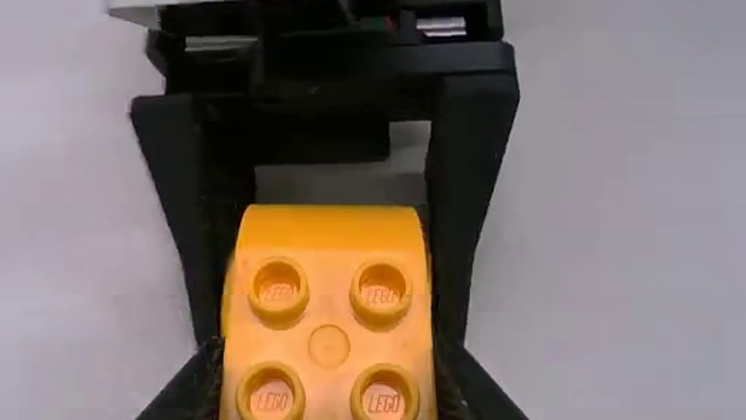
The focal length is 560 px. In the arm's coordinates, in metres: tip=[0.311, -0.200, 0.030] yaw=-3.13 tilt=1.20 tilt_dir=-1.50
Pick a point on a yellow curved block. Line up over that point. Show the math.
Yellow curved block: pixel (329, 343)
Going straight down, the gripper lands at: (329, 365)
Error right in the picture ≈ 0.002 m
Error up in the picture ≈ -0.002 m
Picture right, in the arm's axes = (cos(yaw), sin(yaw)) = (cos(-3.13), sin(-3.13)) = (-1.000, -0.012)
Picture up, in the arm's axes = (-sin(yaw), cos(yaw)) = (0.012, -1.000)
Move = error right × picture right + error up × picture up = 0.002 × (-1.000, -0.012) + (-0.002) × (0.012, -1.000) = (-0.002, 0.002) m
Goal = tip + move = (0.311, -0.200) + (-0.002, 0.002) = (0.309, -0.198) m
Distance to move = √((-0.002)² + 0.002²) = 0.003 m
Lined up to begin with (within 0.02 m)? 0.003 < 0.02, so yes
